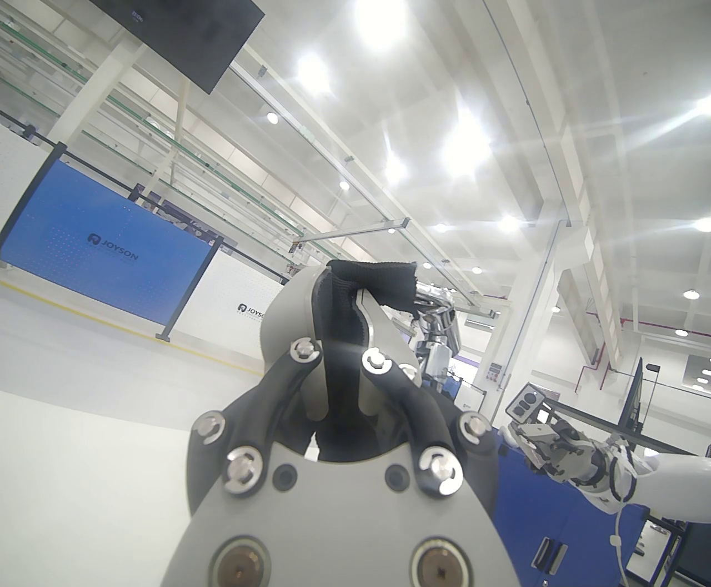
Q: Which is farther away in this picture, the point at (208, 366) or the point at (615, 388)?
A: The point at (615, 388), it's more distant.
Q: Determine the distance from the point at (615, 388) to the point at (165, 437). (in meters) Round it.
A: About 9.3 m apart.
Q: depth from camera for the point at (165, 437)
(in meters) Round it.
A: That's 0.4 m.
Q: Estimate the distance between the camera and the point at (286, 228). (in meters) Round it.
A: Somewhere near 7.0 m.
Q: Quick sanity check: the point at (329, 92) more than 1.8 m out from the camera? Return a boolean.
A: true
